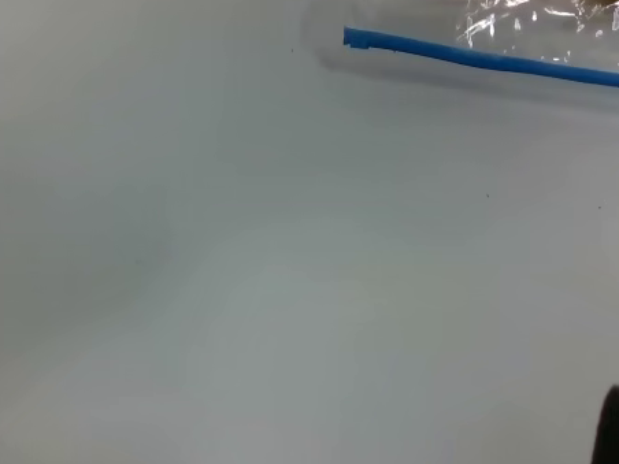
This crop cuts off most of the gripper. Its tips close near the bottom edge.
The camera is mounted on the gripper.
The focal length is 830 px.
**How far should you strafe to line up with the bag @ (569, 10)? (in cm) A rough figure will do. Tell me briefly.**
17 cm right to line up with the bag @ (569, 10).

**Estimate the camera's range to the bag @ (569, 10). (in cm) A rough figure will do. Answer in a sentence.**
Its depth is about 48 cm.

